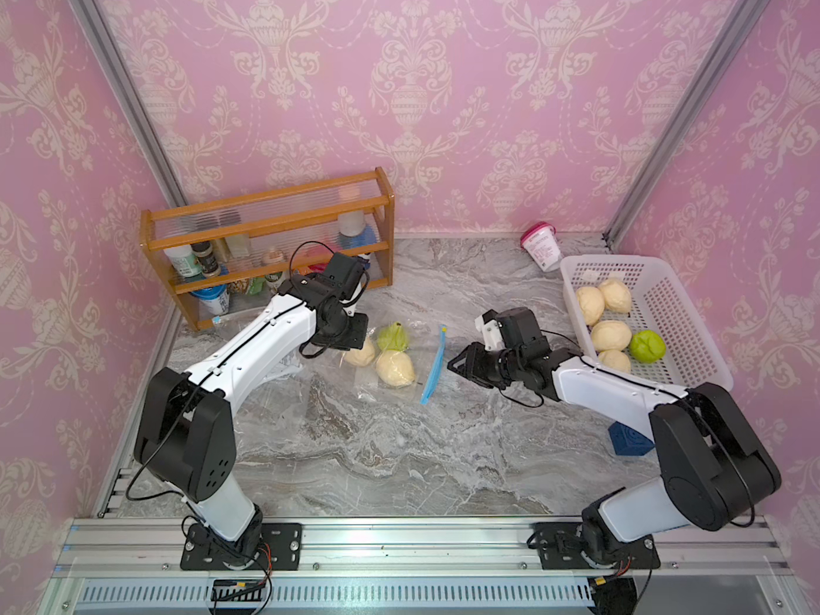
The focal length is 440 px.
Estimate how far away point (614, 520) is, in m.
0.625
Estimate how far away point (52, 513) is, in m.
0.730
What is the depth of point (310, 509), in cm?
79.3
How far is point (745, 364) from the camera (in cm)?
82.3
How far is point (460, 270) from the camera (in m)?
1.159
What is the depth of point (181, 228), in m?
0.864
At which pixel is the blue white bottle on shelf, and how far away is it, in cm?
(354, 232), 102.0 cm
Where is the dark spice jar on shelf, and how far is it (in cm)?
(203, 249), 88.7 cm
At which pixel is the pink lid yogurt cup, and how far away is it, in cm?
(539, 238), 113.5 cm
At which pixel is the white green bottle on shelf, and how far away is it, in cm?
(183, 259), 90.4 cm
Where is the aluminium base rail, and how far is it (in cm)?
(750, 574), 72.9 cm
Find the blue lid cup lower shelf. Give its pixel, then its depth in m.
(215, 299), 0.977 m
